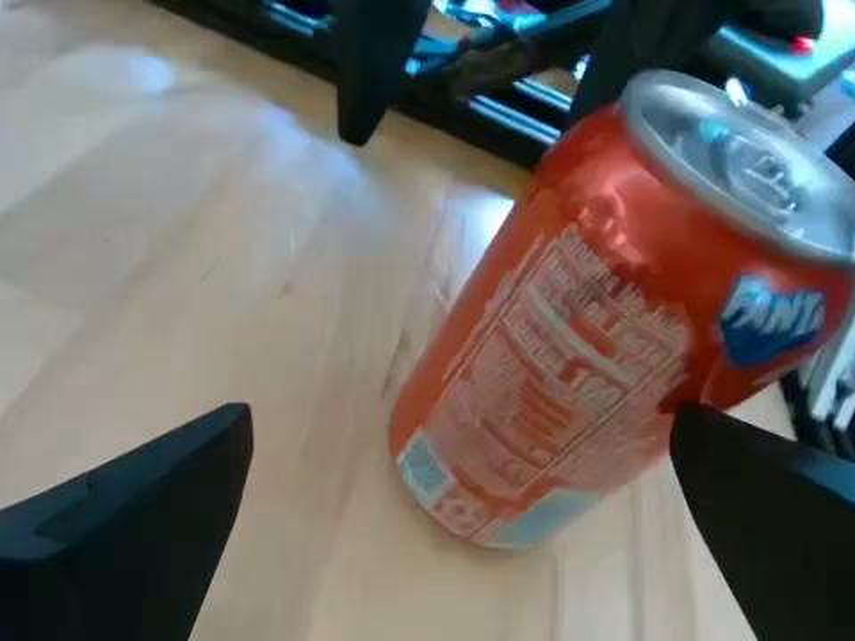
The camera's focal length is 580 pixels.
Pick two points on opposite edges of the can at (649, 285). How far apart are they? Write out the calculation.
Actual size ~ 12.8 cm
Edges: (425, 510), (799, 136)
Apparent size = sqrt((799 - 425)**2 + (510 - 136)**2) = 529 px
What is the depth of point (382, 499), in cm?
17.3
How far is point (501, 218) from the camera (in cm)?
29.5
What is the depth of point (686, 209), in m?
0.099
